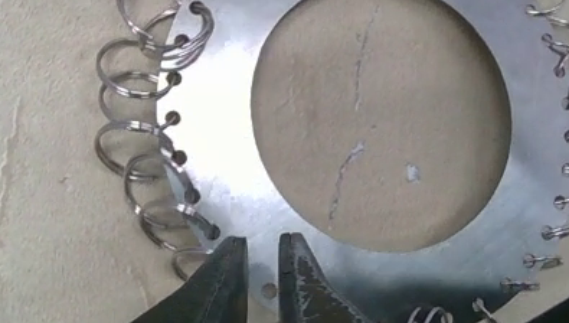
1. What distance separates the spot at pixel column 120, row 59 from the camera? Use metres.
I'd say 0.181 metres.
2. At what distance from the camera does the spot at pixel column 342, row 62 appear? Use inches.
Maybe 7.9 inches.
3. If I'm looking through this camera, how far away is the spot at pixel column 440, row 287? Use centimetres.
Roughly 20.1 centimetres.
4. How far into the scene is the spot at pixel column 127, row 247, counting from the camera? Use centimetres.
The spot at pixel column 127, row 247 sits about 18.2 centimetres away.
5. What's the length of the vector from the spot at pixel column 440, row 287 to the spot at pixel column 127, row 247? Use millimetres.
Roughly 100 millimetres.
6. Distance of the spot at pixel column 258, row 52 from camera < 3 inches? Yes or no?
No
